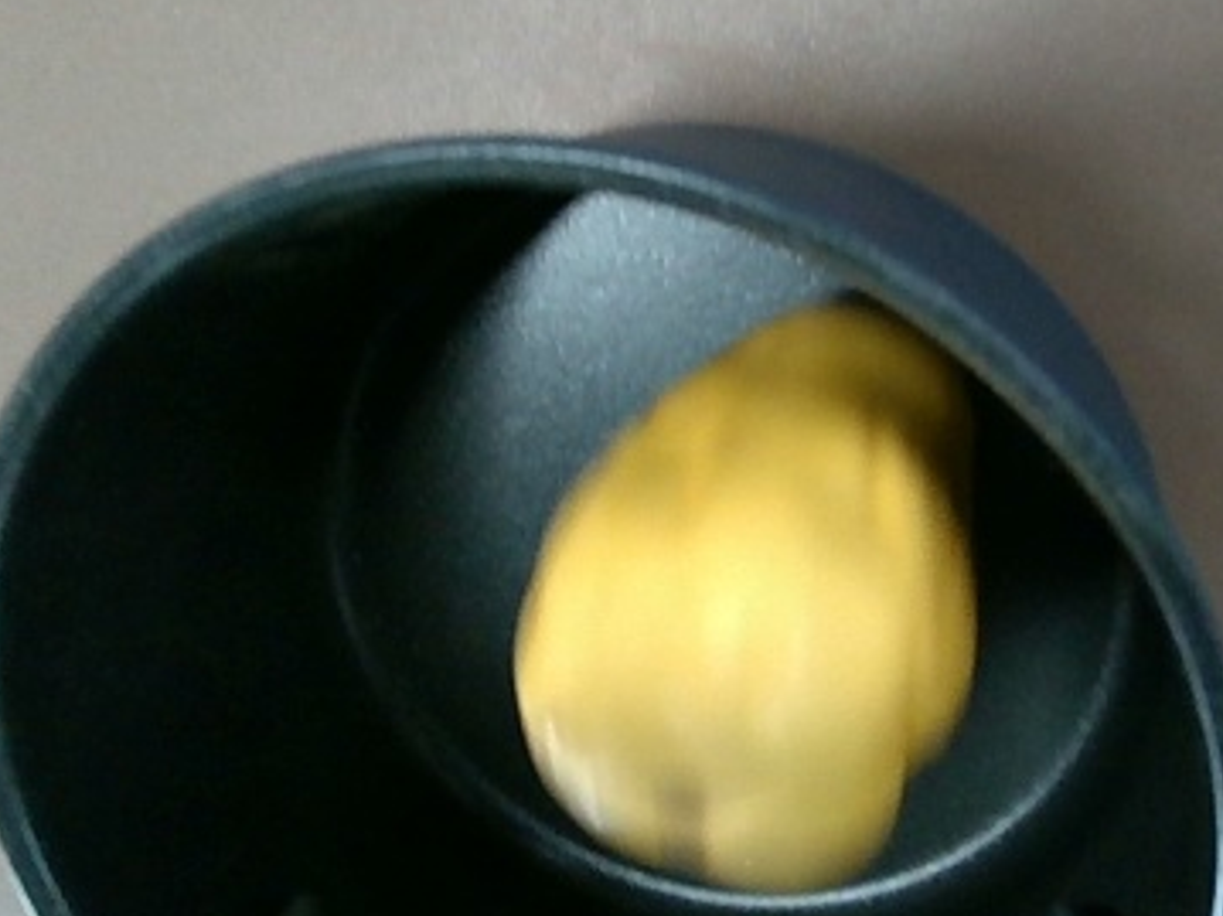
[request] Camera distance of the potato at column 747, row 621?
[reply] ~0.164 m
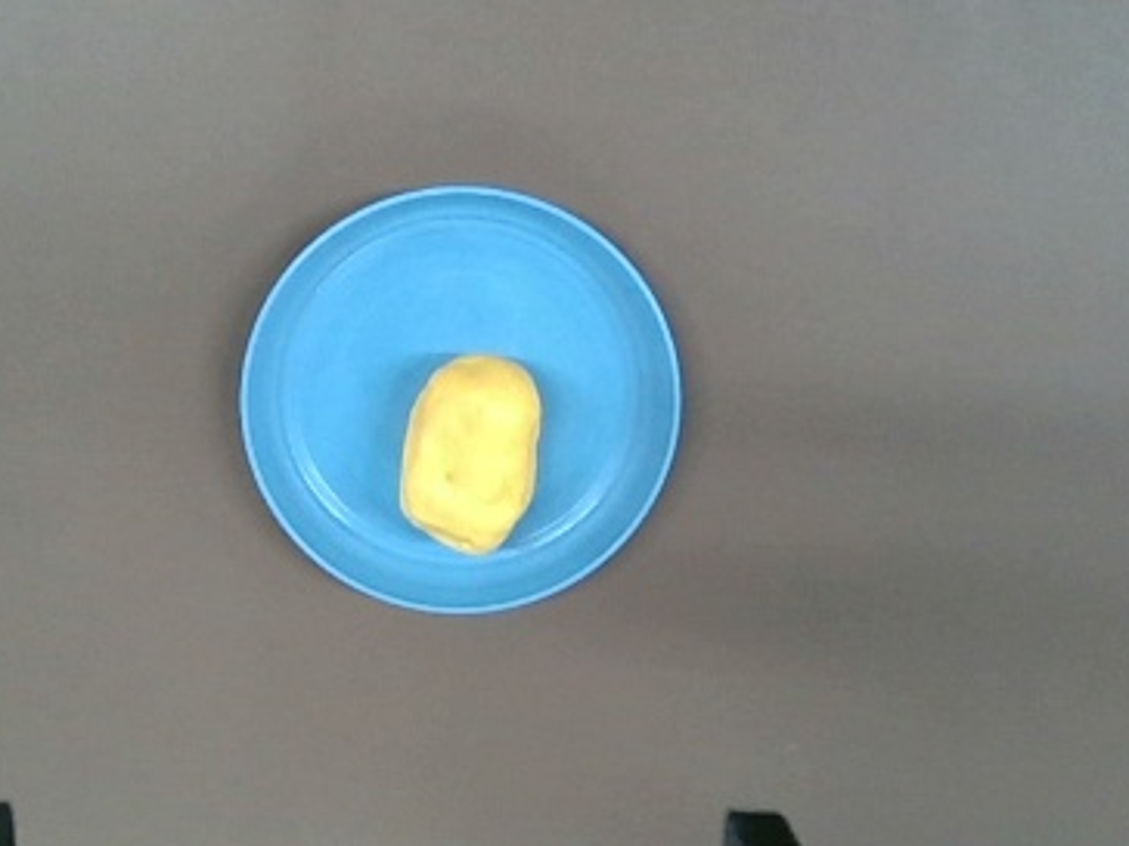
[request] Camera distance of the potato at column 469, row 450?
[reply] ~0.520 m
